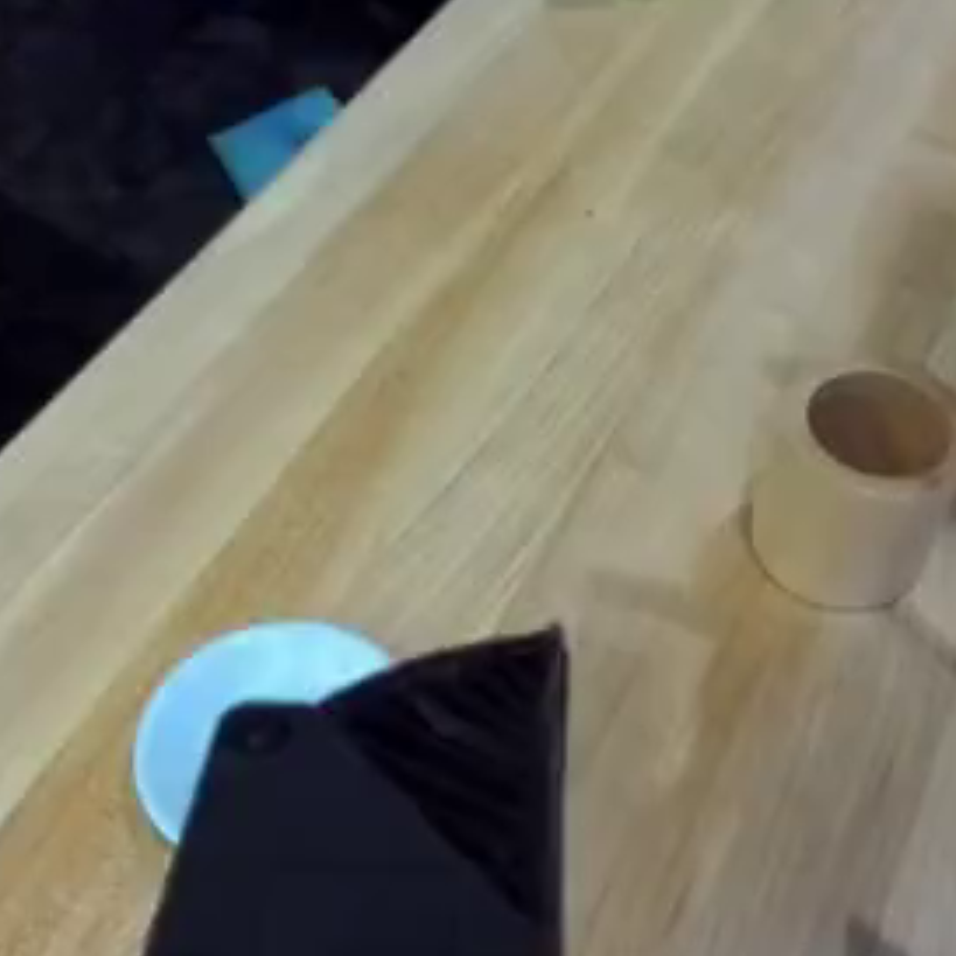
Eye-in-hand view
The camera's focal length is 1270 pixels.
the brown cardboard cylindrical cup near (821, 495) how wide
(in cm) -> 5.5 centimeters
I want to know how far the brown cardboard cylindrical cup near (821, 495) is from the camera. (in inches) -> 14.7 inches
